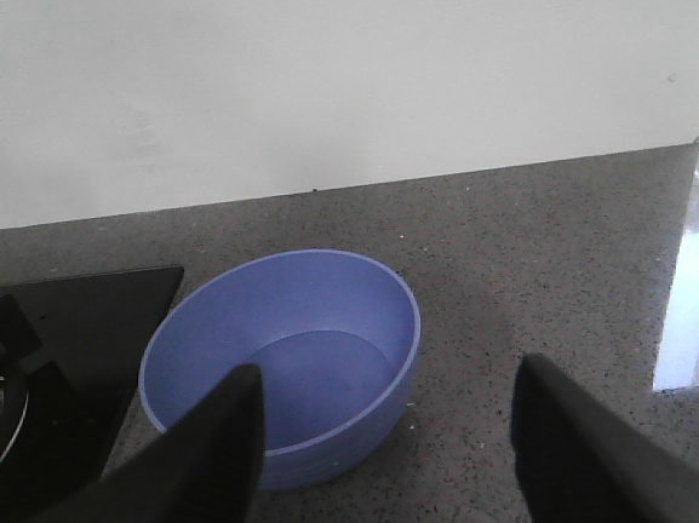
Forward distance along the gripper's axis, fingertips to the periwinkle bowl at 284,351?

I'd say 243 mm.

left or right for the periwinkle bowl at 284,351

Left, that's it.

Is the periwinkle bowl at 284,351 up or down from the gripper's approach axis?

Shift down.

